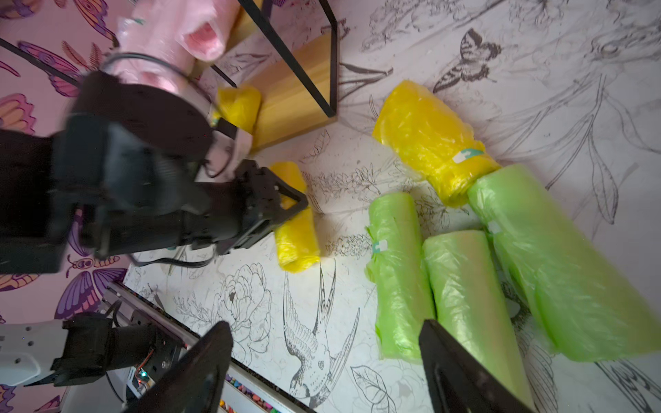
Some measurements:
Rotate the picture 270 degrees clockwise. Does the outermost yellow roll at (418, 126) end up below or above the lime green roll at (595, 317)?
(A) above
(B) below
B

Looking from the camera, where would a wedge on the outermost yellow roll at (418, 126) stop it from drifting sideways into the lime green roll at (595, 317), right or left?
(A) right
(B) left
A

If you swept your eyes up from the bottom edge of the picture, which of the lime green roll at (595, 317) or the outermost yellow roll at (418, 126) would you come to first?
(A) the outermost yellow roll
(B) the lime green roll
B

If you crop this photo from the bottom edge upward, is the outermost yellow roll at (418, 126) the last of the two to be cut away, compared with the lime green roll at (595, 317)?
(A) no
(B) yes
B

